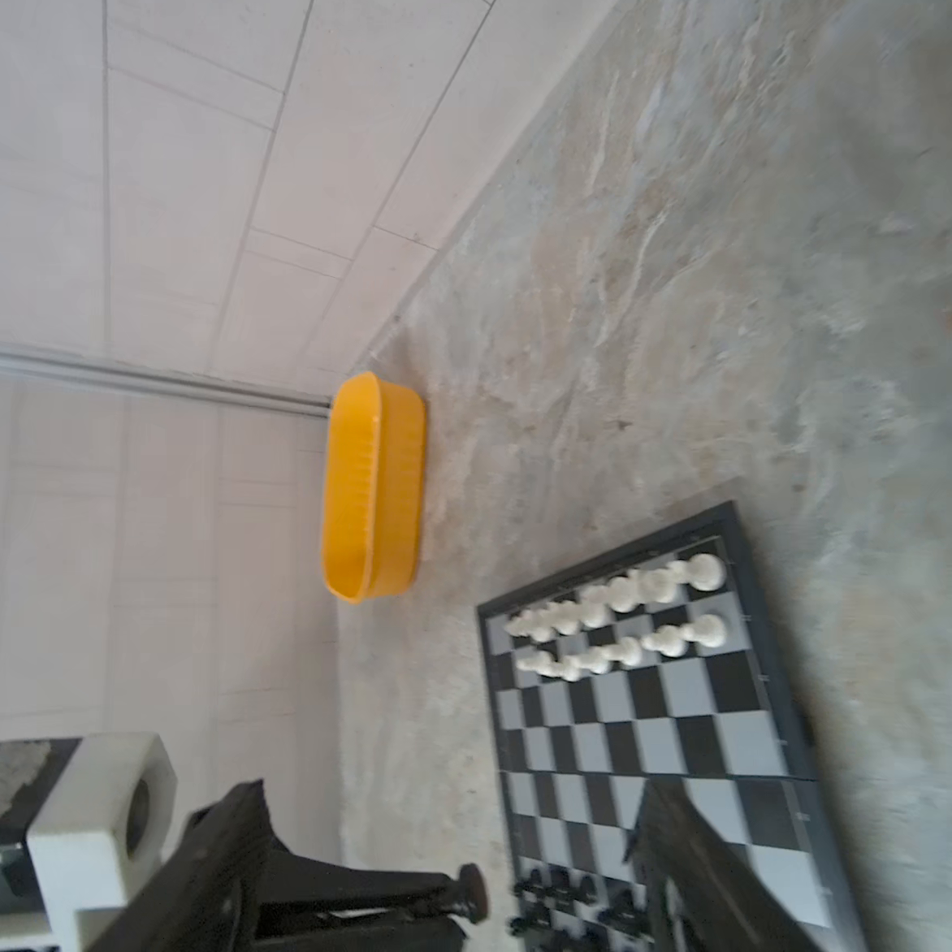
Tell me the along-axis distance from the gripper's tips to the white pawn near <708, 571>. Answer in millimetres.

178 mm or so.

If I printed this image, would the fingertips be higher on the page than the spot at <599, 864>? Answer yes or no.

Yes.

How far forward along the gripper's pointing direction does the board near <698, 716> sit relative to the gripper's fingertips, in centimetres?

Something like 15.1 cm.

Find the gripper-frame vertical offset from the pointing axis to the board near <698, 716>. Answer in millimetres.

In gripper coordinates, the vertical correction needed to align with the board near <698, 716> is 141 mm down.

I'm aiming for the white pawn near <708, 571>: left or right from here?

Right for the white pawn near <708, 571>.

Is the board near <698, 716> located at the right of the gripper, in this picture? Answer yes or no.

yes

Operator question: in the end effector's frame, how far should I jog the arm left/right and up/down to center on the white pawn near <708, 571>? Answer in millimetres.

Go 139 mm to the right and 72 mm down.

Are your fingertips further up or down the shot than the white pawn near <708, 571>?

In the shot, the fingertips appear further down.

